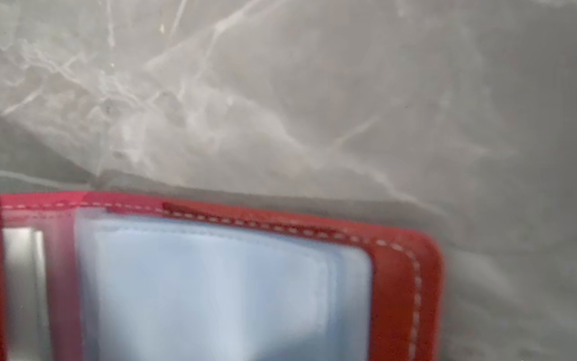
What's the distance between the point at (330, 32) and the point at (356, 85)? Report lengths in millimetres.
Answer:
10 millimetres.
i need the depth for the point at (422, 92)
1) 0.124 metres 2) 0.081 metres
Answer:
2
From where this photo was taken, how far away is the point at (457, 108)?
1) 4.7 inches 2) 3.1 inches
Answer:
2
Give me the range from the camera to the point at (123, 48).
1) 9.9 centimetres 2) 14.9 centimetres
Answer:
1
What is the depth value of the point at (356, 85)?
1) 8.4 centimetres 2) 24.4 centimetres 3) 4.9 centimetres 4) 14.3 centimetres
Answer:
1
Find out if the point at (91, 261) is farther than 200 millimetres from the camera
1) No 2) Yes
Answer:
1
